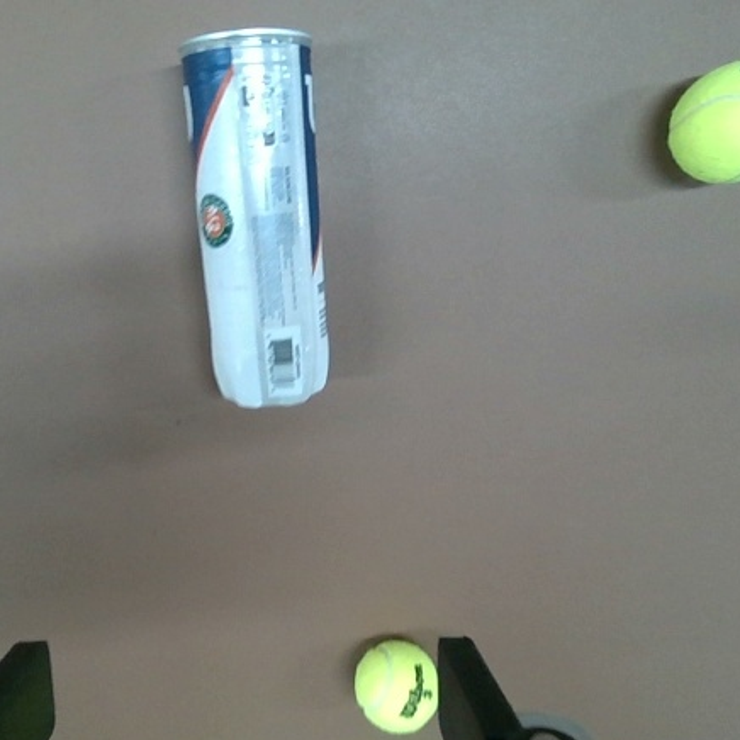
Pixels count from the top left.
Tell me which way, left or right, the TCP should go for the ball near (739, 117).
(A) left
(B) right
(B) right

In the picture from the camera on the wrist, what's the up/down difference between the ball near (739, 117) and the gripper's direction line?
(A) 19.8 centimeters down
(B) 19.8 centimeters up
(B) 19.8 centimeters up

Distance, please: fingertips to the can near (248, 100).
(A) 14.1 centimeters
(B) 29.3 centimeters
(B) 29.3 centimeters

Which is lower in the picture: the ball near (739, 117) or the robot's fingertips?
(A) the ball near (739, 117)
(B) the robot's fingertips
(B) the robot's fingertips

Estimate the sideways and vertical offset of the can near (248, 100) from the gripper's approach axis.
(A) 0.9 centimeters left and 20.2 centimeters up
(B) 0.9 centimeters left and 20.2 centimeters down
(A) 0.9 centimeters left and 20.2 centimeters up

